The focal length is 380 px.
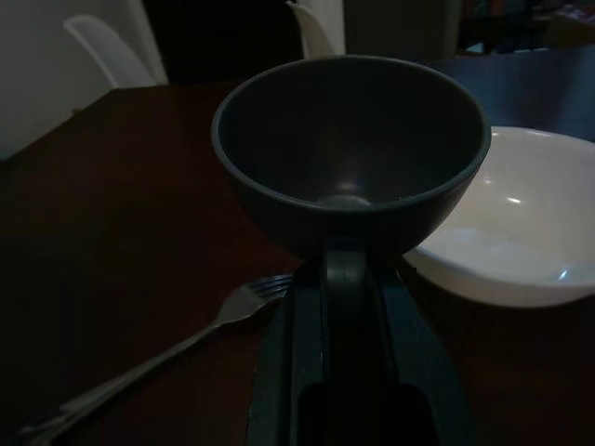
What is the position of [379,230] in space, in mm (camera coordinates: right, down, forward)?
(21, 3, 96)

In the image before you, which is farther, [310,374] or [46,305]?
[46,305]

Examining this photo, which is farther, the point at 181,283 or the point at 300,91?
the point at 181,283

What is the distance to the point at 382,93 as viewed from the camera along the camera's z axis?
0.153 m

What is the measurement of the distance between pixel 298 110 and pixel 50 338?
7.69 inches

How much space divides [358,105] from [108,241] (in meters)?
0.223

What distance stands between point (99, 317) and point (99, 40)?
2.964ft

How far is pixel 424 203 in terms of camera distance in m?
0.092

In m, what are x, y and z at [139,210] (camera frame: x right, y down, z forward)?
(-0.131, -0.008, 0.319)

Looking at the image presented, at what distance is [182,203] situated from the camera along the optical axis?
12.57 inches

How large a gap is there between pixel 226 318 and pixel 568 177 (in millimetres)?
219

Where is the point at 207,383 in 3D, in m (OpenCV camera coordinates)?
(-0.043, 0.078, 0.182)

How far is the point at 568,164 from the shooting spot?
234 millimetres

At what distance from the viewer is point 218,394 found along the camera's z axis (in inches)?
6.95

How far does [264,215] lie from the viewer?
0.104 metres

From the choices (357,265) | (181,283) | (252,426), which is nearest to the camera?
(252,426)

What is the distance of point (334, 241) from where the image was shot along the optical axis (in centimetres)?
9.7

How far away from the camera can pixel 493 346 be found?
0.179 meters

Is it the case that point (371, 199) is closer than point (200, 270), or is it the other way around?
point (371, 199)

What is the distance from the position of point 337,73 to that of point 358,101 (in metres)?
0.014

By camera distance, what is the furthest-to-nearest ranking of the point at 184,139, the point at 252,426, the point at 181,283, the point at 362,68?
the point at 184,139 > the point at 181,283 > the point at 362,68 > the point at 252,426

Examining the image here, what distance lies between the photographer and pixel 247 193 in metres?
0.102

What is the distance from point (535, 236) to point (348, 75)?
15.8cm
